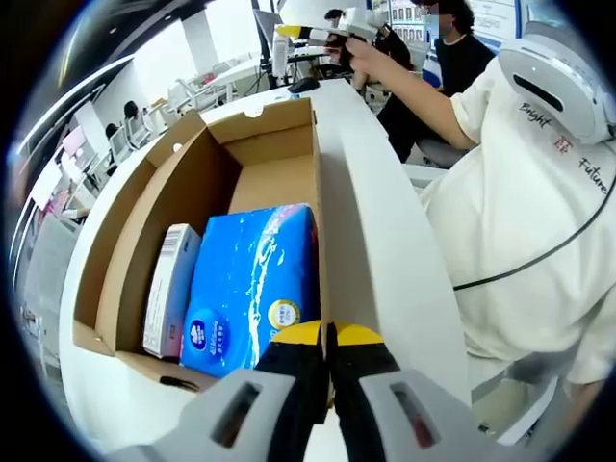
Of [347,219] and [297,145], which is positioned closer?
[347,219]

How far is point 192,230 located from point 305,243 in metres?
0.11

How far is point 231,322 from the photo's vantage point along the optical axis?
109 millimetres

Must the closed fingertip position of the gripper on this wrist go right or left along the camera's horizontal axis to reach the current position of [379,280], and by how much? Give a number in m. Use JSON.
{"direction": "right", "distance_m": 0.056}

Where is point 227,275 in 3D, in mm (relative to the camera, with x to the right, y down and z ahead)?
(-65, 28, 128)

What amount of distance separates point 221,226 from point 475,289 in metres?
0.26

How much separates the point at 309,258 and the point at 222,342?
8.1cm

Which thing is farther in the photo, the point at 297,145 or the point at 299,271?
the point at 297,145

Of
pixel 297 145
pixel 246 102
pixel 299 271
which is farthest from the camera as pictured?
pixel 246 102

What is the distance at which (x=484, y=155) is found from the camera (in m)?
0.19

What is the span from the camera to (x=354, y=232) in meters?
0.21

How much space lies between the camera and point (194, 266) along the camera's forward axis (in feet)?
0.49

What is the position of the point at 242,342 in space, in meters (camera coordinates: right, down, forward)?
(-0.047, 0.064, 0.102)

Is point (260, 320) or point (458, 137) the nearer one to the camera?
point (260, 320)

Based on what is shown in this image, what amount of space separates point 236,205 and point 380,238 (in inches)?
7.20

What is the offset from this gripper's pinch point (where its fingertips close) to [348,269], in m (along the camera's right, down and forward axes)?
(0.028, -0.018, 0.062)

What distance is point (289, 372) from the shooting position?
6.3cm

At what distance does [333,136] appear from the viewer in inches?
12.54

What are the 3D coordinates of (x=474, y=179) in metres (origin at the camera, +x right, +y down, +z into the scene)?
(0.202, -0.073, 0.204)

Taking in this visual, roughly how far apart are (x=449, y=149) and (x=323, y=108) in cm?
51.0

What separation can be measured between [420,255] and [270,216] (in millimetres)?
145

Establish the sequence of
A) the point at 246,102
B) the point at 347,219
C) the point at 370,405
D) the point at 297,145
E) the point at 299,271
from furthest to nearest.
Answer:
the point at 246,102 → the point at 297,145 → the point at 347,219 → the point at 299,271 → the point at 370,405

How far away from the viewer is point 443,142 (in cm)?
60.7

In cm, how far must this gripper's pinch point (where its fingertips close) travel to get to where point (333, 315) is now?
4.7

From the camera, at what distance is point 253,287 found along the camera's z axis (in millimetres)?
122

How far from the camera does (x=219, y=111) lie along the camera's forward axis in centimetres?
54.0

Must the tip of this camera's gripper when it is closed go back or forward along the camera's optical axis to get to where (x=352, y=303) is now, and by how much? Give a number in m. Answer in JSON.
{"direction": "forward", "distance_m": 0.045}
